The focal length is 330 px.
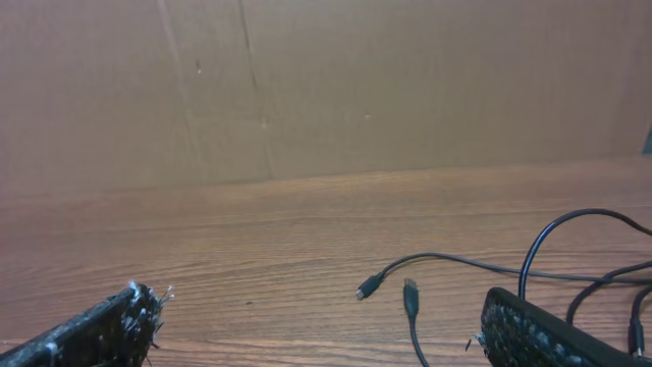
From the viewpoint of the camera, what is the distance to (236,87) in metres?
0.596

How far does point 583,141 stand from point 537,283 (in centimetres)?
37.9

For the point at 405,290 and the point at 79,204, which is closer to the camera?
the point at 405,290

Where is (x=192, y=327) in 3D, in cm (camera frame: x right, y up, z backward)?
(-13.4, -14.9, -33.7)

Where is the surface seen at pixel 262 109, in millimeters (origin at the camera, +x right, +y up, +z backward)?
(-111, 133, -608)

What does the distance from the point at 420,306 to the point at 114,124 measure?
0.649 m

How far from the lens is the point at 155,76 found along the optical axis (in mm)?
603

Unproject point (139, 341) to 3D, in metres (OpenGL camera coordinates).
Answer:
(-0.048, -0.042, -0.086)

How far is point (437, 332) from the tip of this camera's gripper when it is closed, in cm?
24.8

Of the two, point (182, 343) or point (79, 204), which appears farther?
point (79, 204)

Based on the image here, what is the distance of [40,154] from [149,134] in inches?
10.41

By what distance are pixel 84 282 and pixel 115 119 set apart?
0.350m

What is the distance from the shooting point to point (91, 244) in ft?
1.678

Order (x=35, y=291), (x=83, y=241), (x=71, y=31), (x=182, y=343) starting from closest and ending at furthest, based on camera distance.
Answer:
(x=182, y=343)
(x=35, y=291)
(x=83, y=241)
(x=71, y=31)

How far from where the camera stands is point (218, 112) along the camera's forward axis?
619 millimetres

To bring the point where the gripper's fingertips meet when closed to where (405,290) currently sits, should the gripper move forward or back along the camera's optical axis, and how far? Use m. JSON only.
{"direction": "forward", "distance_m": 0.240}

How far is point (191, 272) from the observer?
420 mm

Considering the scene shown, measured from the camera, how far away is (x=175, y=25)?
564mm

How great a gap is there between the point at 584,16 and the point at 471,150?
0.253 meters

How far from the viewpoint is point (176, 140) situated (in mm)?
650

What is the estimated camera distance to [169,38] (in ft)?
1.880

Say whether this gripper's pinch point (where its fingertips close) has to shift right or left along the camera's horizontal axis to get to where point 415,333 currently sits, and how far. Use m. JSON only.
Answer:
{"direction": "right", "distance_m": 0.083}

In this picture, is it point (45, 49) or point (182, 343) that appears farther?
point (45, 49)

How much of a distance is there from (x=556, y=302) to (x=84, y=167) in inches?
33.06

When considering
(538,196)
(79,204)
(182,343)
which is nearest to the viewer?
(182,343)

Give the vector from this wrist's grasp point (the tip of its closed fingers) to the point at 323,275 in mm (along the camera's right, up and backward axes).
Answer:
(1, -74, -289)

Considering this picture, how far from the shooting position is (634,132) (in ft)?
1.830
